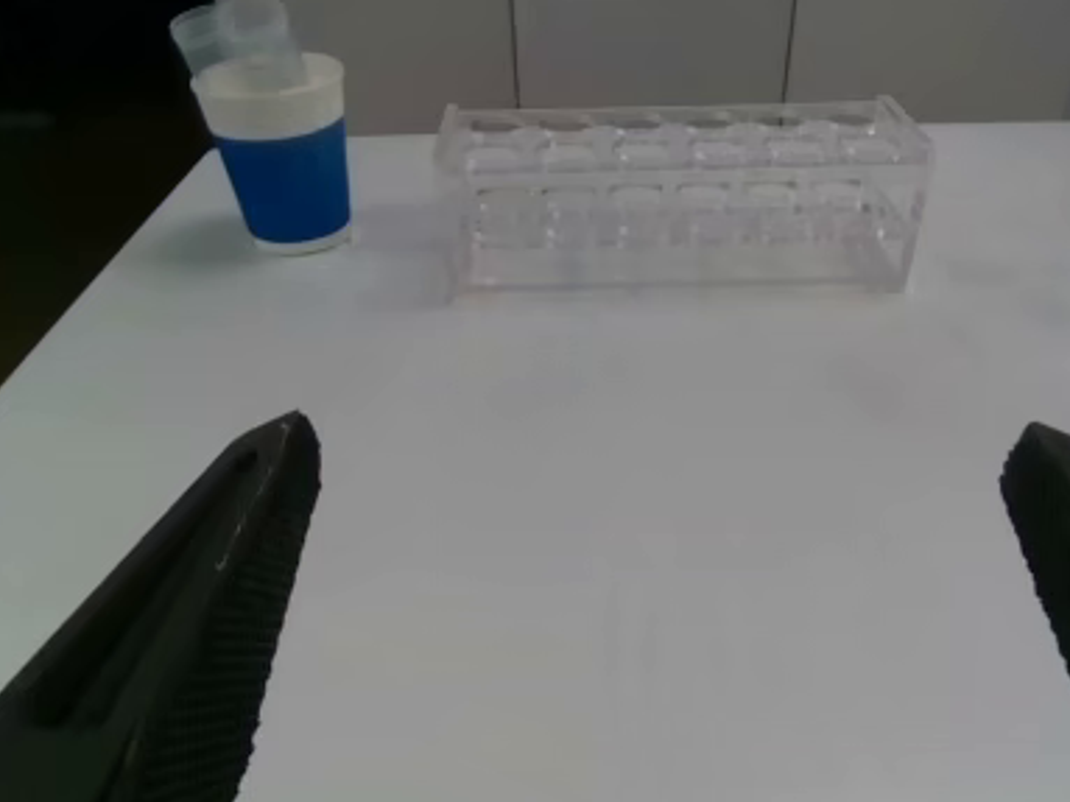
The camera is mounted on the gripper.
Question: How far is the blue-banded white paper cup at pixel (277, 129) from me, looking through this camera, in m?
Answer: 0.458 m.

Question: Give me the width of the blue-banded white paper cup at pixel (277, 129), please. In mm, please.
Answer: 63 mm.

